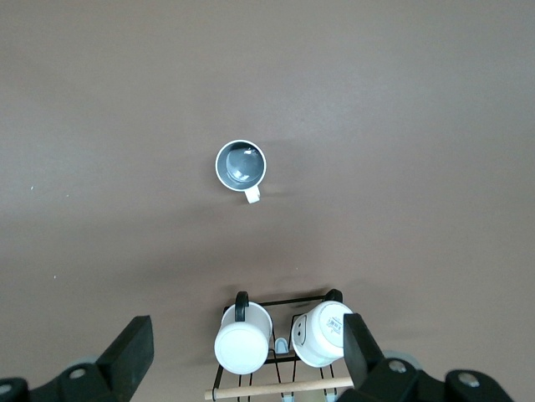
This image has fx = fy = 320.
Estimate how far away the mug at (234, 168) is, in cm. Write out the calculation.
Physical size: about 8.9 cm
Edges: (215, 164), (263, 175)
Apparent size = sqrt((263 - 215)^2 + (175 - 164)^2) = 49 px
Distance from the camera = focal length * physical size / apparent size = 320 * 8.9 / 49 = 58.1 cm
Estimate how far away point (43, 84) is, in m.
0.602
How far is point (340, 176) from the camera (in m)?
0.616
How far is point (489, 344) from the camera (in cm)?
66.3
